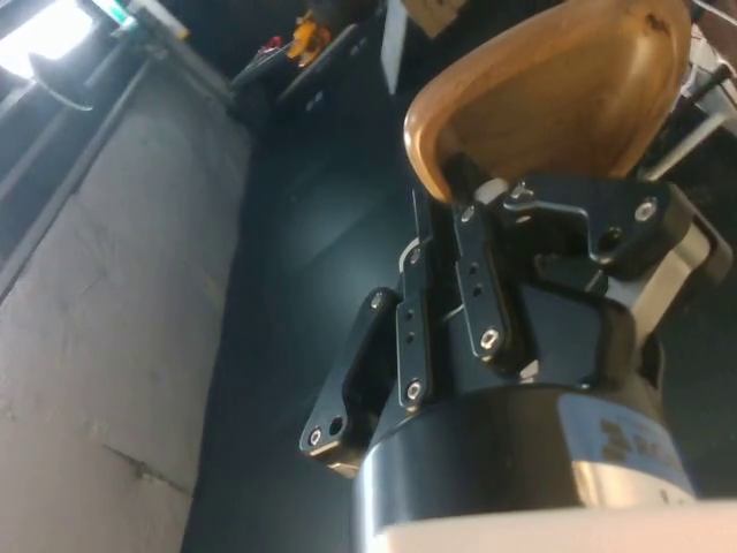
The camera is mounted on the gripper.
Tell me the distance between the camera and the surface at (286, 248). Reply in plain English.
Answer: 2.91 metres from the camera.
Is the surface at (412, 66) nearer than 2 metres to the camera or not?
Answer: No
what is distance between the surface at (137, 489) and the surface at (15, 202)
Reply in plain English.
Answer: Best guess: 1.13 metres.
